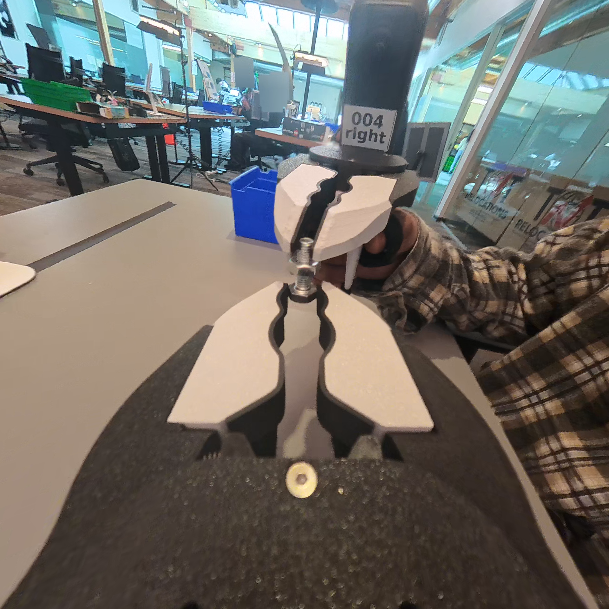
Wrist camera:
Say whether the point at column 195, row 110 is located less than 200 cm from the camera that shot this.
No
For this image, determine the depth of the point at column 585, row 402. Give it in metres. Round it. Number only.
0.26
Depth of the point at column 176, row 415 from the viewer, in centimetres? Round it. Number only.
6
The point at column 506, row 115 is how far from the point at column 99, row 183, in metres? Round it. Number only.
4.70
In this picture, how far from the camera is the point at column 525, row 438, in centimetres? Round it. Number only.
28
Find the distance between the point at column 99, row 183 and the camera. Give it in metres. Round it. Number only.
2.67
